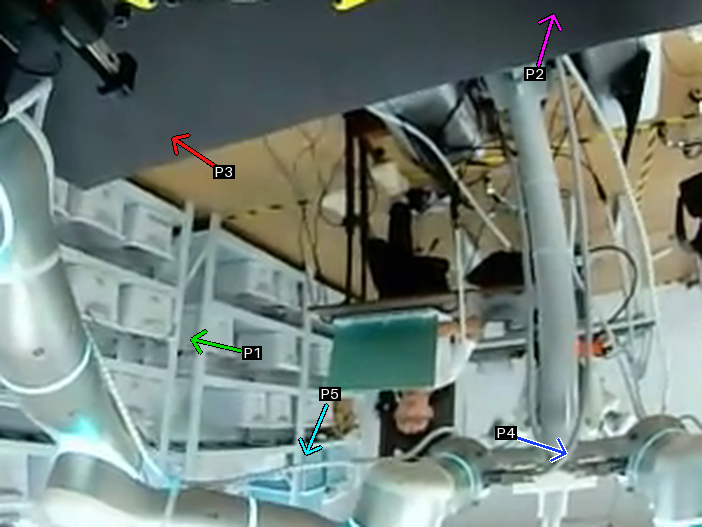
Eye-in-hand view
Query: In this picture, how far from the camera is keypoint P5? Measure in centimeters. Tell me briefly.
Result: Somewhere near 343.7 cm.
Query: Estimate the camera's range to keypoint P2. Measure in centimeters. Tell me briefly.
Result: Depth: 34.3 cm.
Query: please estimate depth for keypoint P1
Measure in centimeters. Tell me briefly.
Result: About 248.1 cm.
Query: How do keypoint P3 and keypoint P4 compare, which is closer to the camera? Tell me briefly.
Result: Going with keypoint P3.
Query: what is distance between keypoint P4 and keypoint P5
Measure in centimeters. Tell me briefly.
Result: Straight line: 285.3 cm.
